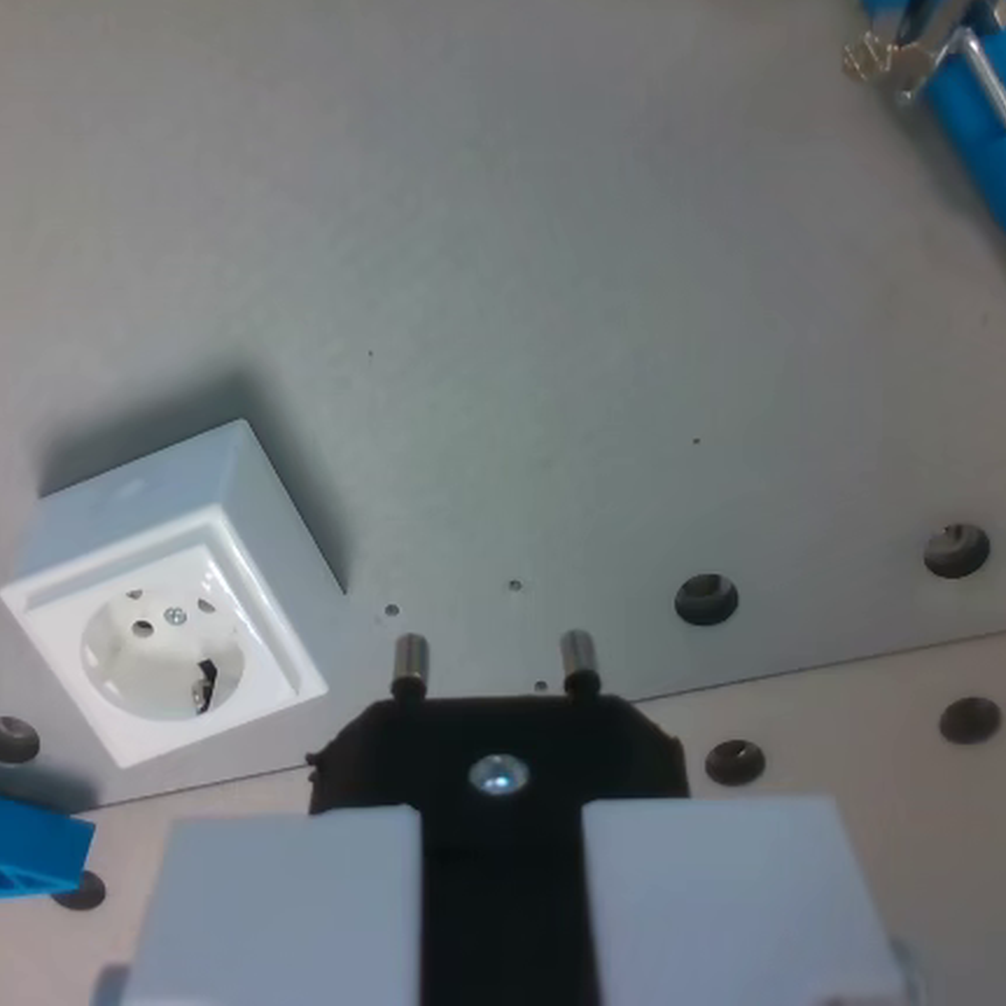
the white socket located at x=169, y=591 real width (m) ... 0.075
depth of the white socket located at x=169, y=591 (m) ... 0.348
